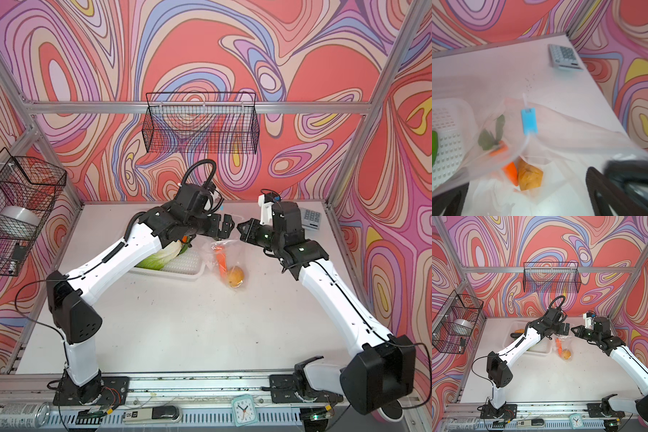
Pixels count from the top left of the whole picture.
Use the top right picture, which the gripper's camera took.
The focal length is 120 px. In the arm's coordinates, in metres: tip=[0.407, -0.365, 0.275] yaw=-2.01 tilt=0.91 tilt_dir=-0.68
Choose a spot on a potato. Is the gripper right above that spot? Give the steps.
Potato: at (530, 177)
Spot straight below the gripper: (497, 166)
Gap right in the picture ~ 0.071 m
Gap up in the picture ~ -0.022 m
Picture right, in the arm's axes = (cos(yaw), sin(yaw)) = (cos(-2.01), sin(-2.01)) = (-0.425, -0.905)
Picture up, in the arm's axes = (-sin(yaw), cos(yaw)) = (0.905, -0.425)
Move = gap right * picture right + gap up * picture up = 0.071 * (-0.425, -0.905) + (-0.022) * (0.905, -0.425) = (-0.050, -0.055) m
Target = tip + move = (0.407, -0.365) + (-0.050, -0.055) = (0.357, -0.420) m
Distance to move = sqrt((-0.050)**2 + (-0.055)**2) = 0.074 m
Lined up (within 0.02 m)? 0.074 >= 0.02, so no
